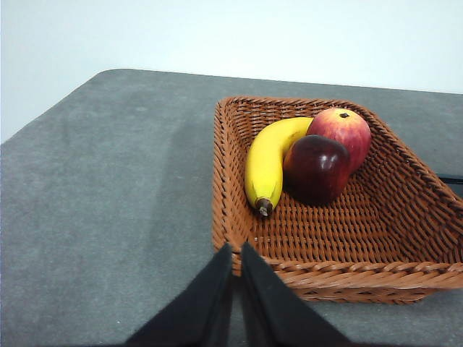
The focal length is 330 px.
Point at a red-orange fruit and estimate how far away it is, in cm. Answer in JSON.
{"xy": [343, 129], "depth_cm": 33.8}
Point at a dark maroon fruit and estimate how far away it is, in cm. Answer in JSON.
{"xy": [316, 168], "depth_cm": 30.1}
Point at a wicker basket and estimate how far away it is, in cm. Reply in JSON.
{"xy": [361, 272], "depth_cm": 19.6}
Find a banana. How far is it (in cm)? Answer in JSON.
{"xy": [269, 160], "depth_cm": 31.9}
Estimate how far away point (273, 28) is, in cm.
66.2
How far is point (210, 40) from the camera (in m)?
0.674
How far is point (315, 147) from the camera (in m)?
0.307
